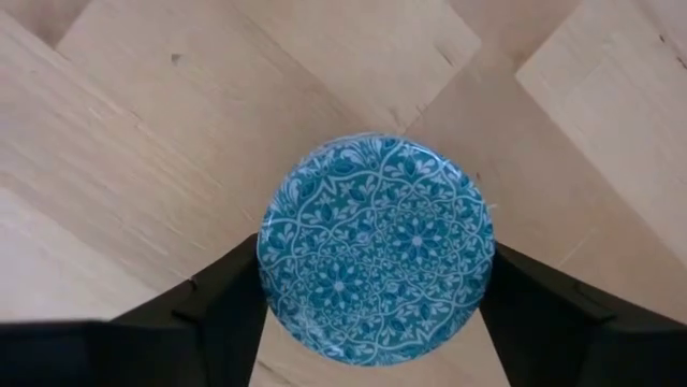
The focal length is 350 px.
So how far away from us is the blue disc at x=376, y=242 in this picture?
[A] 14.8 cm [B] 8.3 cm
B
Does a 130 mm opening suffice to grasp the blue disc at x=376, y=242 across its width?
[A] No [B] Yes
B
